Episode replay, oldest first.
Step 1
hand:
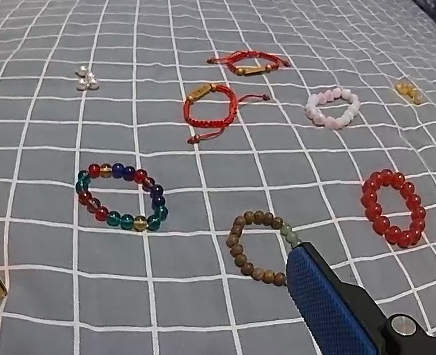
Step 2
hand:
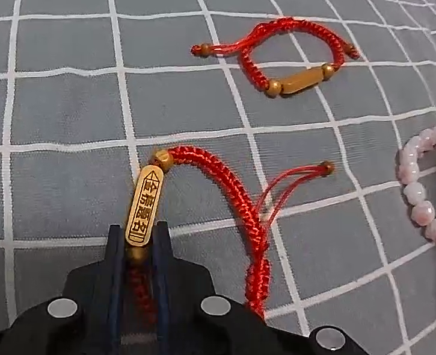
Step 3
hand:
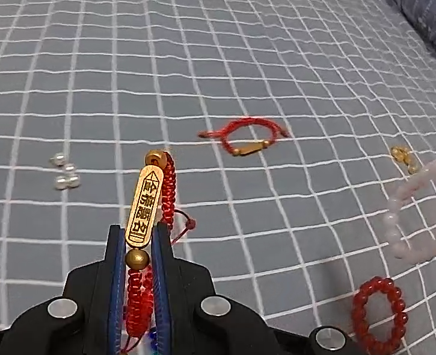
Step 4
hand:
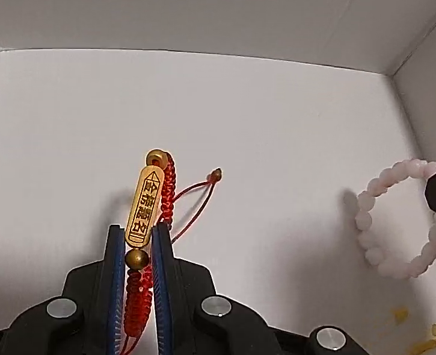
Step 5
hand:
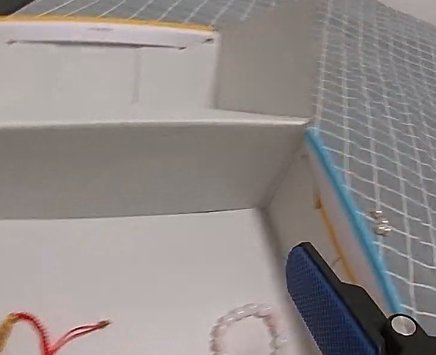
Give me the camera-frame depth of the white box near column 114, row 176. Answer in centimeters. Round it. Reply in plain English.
The white box near column 114, row 176 has a depth from the camera of 30 cm.
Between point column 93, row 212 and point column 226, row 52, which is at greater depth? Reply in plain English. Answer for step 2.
Of point column 93, row 212 and point column 226, row 52, the more distant from the viewpoint is point column 226, row 52.
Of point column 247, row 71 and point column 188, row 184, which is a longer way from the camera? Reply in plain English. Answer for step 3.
When point column 247, row 71 and point column 188, row 184 are compared by camera distance, the farther is point column 247, row 71.
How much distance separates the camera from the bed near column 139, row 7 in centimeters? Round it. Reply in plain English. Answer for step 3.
The distance from the camera to the bed near column 139, row 7 is 52 cm.
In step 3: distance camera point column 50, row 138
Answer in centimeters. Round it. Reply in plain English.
The camera is separated from point column 50, row 138 by 33 cm.
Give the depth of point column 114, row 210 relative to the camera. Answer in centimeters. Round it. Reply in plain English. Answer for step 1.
The z-distance from the camera to point column 114, row 210 is 26 cm.
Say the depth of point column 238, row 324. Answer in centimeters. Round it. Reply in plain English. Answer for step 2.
Point column 238, row 324 has a depth from the camera of 7 cm.
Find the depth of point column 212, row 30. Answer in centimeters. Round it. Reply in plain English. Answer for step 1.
Point column 212, row 30 sits 49 cm from the camera.
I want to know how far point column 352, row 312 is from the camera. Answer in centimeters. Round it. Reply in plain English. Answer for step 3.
The distance from the camera to point column 352, row 312 is 31 cm.
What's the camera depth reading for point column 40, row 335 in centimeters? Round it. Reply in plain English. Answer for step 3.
The depth of point column 40, row 335 is 6 cm.
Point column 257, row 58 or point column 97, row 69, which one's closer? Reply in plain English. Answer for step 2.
The nearer to the camera, of point column 97, row 69 and point column 257, row 58, is point column 97, row 69.
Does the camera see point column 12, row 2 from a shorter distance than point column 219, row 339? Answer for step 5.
nope
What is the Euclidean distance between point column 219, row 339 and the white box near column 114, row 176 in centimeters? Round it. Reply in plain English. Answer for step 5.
distance from point column 219, row 339 to the white box near column 114, row 176 is roughly 17 cm
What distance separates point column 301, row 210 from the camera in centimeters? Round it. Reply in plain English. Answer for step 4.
Along the camera's viewing axis, point column 301, row 210 is 22 cm out.
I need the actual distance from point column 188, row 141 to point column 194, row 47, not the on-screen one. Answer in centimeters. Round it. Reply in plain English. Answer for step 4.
distance from point column 188, row 141 to point column 194, row 47 is roughly 7 cm
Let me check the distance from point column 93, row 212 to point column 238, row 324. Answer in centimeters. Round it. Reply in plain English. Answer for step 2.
The Euclidean distance from point column 93, row 212 to point column 238, row 324 measures 7 cm.
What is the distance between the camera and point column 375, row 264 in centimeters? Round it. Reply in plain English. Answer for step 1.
Looking through the camera, point column 375, row 264 is about 26 cm away.
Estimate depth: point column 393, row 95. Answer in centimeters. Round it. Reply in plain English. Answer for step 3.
From the lens, point column 393, row 95 is about 56 cm away.
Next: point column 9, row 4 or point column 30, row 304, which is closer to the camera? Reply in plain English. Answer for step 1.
Checking point column 9, row 4 against point column 30, row 304, the one with less depth is point column 30, row 304.
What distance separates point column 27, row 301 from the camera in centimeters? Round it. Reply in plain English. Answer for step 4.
Point column 27, row 301 is at a depth of 15 cm.
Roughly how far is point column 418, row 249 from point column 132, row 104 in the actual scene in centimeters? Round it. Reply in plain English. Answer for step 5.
The Euclidean distance from point column 418, row 249 to point column 132, row 104 measures 43 cm.
